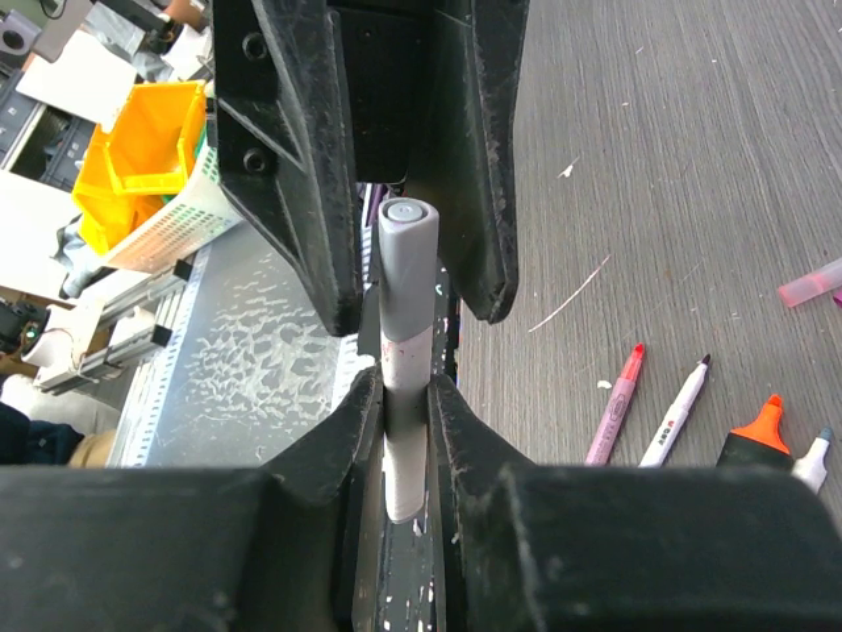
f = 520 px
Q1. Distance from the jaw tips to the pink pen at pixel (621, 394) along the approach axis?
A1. In the gripper's forward direction, the gap from the tips to the pink pen at pixel (621, 394) measures 8.6 centimetres.

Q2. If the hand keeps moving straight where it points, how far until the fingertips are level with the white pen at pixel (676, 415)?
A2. Projected onto the approach axis, the distance from the fingertips to the white pen at pixel (676, 415) comes to 6.4 centimetres.

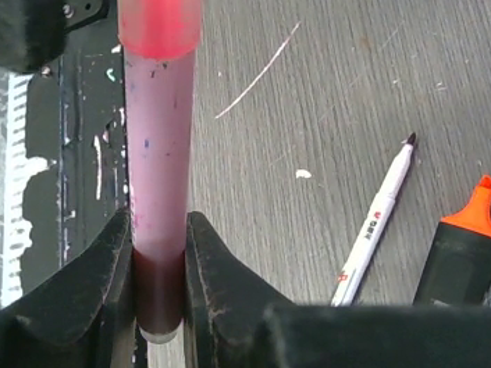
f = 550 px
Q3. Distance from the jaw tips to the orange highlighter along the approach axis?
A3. In the gripper's forward direction, the gap from the tips to the orange highlighter measures 4.2 centimetres.

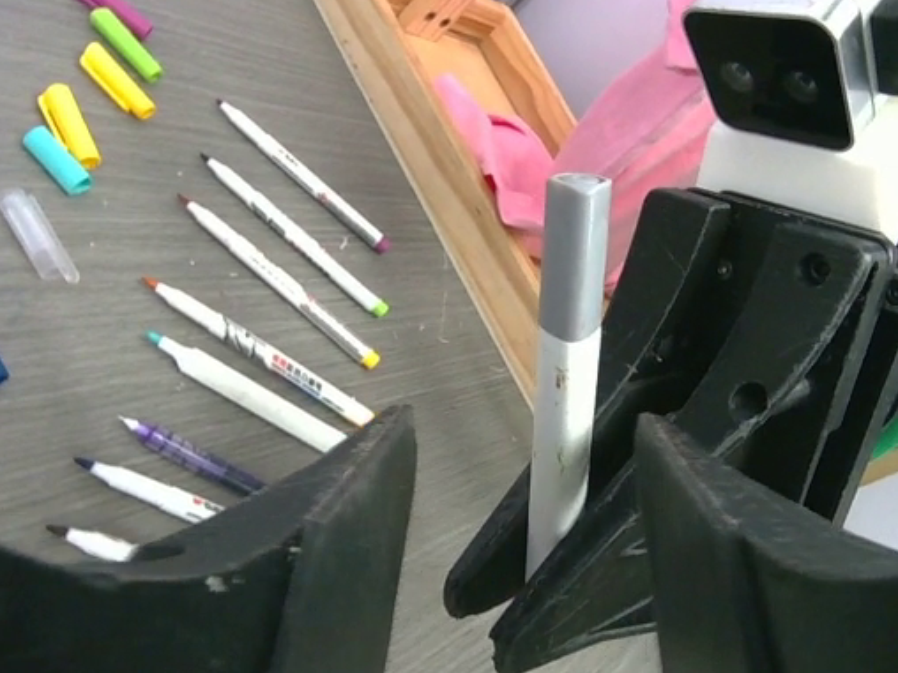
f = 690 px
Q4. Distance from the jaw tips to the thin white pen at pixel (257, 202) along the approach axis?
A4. In the gripper's forward direction, the gap from the tips to the thin white pen at pixel (257, 202) measures 22.9 centimetres.

